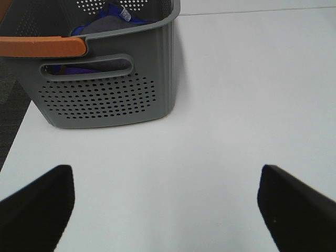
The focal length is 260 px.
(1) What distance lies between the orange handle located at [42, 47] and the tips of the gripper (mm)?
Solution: approx. 248 mm
